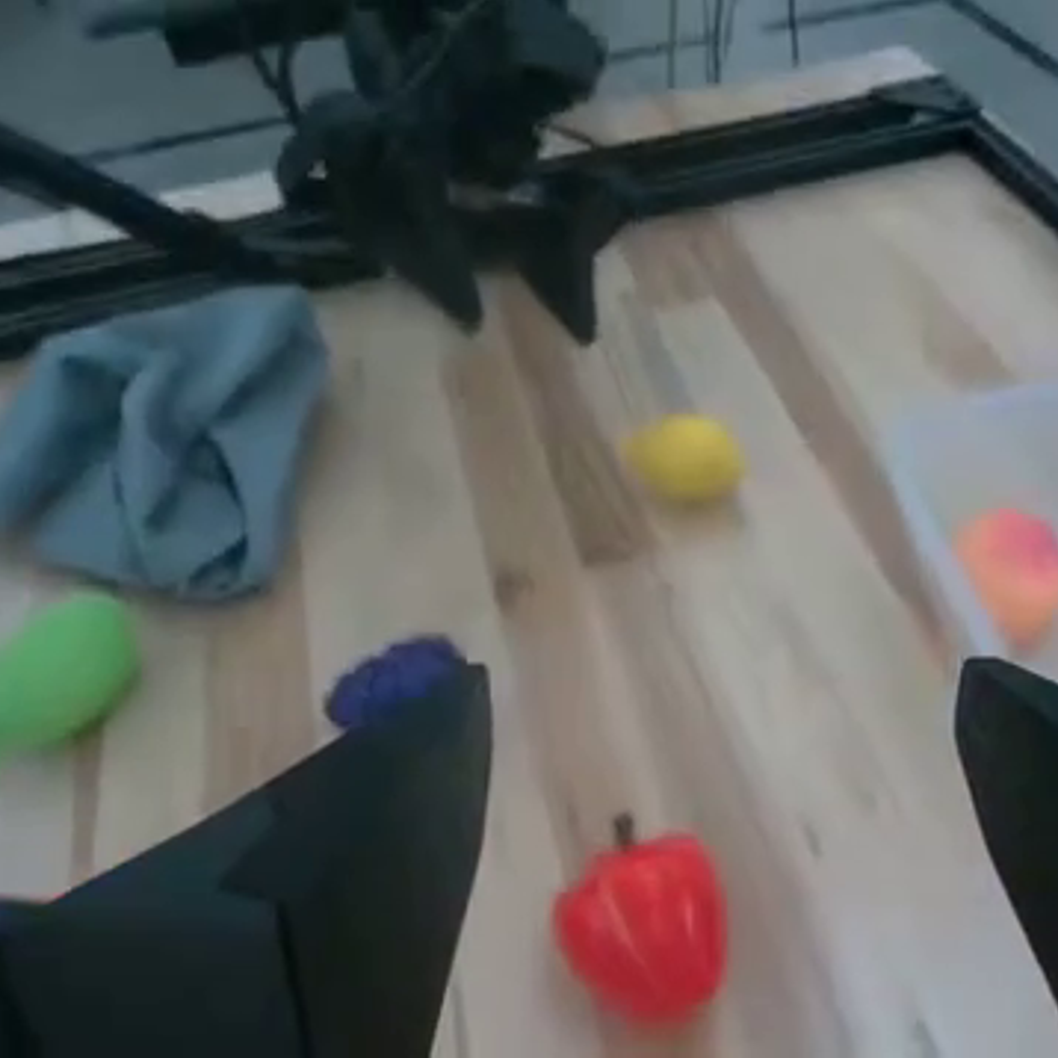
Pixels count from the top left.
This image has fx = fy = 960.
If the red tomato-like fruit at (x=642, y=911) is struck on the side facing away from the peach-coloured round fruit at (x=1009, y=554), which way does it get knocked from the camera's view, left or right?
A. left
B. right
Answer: B. right
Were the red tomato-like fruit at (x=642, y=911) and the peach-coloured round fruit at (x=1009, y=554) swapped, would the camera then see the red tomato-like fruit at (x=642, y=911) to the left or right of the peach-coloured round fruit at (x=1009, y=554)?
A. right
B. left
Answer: A. right
